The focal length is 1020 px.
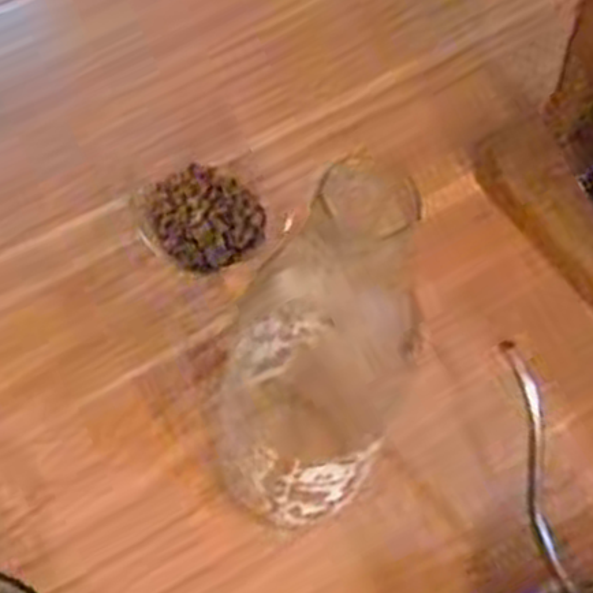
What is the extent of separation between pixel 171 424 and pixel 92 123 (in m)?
0.230

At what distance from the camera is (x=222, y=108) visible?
709 millimetres

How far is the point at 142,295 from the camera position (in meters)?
0.644

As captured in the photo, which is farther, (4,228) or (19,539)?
(4,228)

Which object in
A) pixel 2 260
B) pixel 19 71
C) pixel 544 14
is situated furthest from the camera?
pixel 544 14

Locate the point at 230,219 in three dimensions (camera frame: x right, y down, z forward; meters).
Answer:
(-0.044, -0.051, 0.666)

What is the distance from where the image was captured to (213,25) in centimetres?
73.1

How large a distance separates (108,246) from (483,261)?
24.6 cm

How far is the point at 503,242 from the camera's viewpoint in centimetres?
68.7

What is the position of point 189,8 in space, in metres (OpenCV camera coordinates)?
(-0.078, -0.211, 0.734)

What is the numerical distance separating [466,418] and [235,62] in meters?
0.297

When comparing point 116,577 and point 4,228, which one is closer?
point 116,577

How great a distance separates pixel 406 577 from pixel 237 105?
13.07 inches

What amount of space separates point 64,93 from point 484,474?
1.250ft

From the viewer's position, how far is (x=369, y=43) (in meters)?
0.750

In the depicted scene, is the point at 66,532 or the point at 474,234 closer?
the point at 66,532

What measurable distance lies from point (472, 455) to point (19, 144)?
362mm

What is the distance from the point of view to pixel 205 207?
26.37 inches

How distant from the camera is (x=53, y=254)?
651 millimetres

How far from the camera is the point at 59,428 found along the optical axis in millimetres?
593

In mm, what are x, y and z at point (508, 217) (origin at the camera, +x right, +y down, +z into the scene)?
(140, -53, 689)

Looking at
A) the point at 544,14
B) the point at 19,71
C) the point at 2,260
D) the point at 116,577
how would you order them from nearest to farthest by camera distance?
the point at 116,577
the point at 2,260
the point at 19,71
the point at 544,14

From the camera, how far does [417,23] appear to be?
0.765 meters
